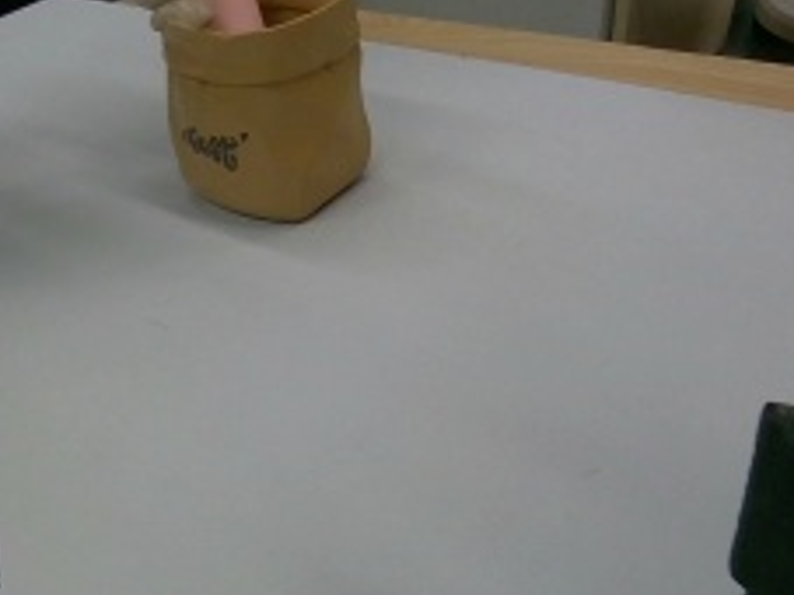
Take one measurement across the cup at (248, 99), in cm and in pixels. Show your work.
True span: about 7.4 cm
Opposite edges: (170, 107), (358, 88)
Span in the image = sqrt((358 - 170)^2 + (107 - 88)^2) = 189 px
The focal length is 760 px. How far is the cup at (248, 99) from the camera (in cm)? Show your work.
Distance = focal length * true span / span in the image = 760 * 7.4 / 189 = 29.8 cm
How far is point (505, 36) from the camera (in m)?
0.471
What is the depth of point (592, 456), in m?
0.197
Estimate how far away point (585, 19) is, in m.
1.350
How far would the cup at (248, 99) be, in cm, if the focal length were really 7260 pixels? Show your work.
Distance = focal length * true span / span in the image = 7260 * 7.4 / 189 = 284.3 cm
